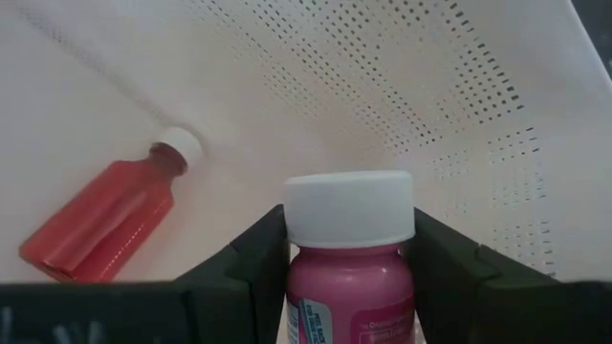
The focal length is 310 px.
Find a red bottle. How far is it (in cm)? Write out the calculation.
Location: (105, 221)
Endpoints: (92, 180), (146, 239)
Size in the image = sqrt((146 - 92)^2 + (239 - 180)^2) = 80 px
Real size: about 4.7 cm
Distance = focal length * real size / size in the image = 310 * 4.7 / 80 = 18.2 cm
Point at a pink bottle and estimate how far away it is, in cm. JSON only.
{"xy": [350, 287], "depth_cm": 7.5}
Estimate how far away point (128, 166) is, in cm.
19.3
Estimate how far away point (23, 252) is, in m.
0.16
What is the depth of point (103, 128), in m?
0.19
